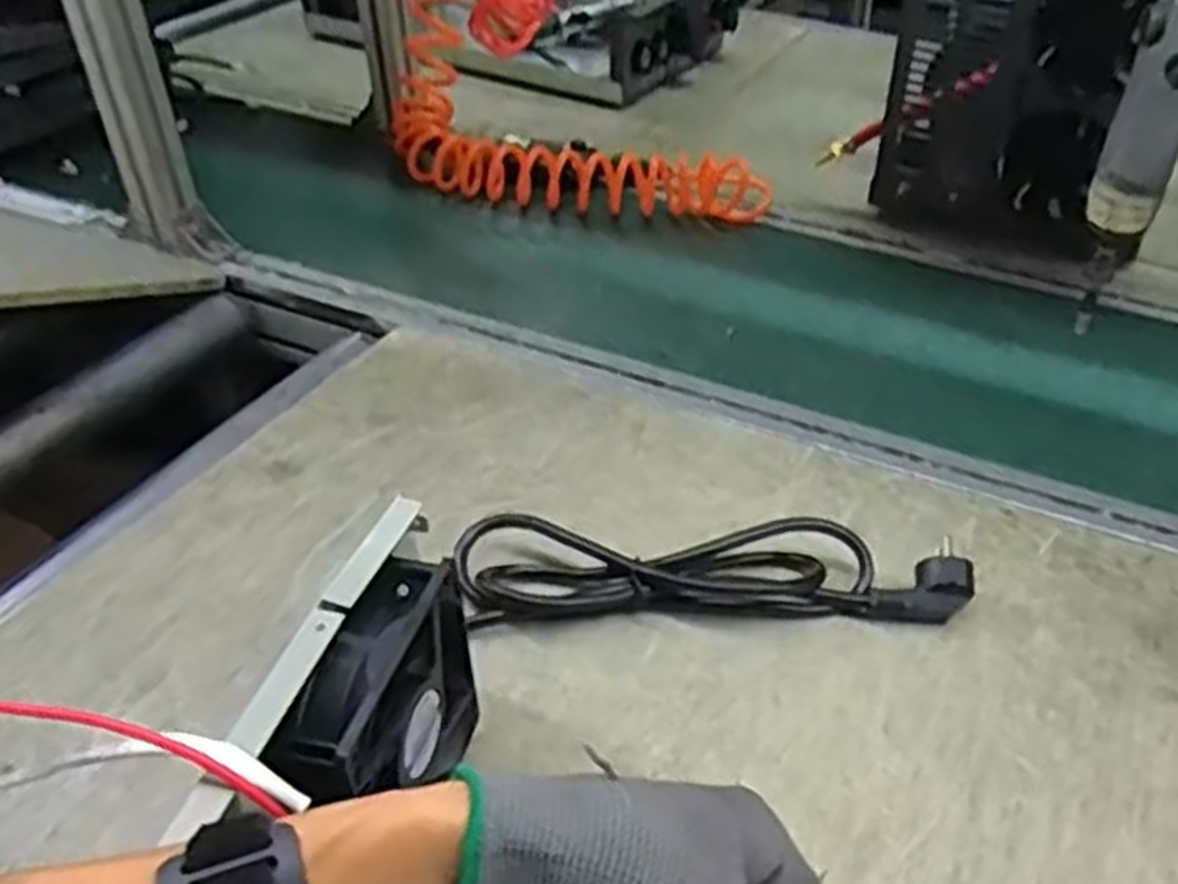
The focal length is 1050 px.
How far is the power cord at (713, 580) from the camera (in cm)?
66.5
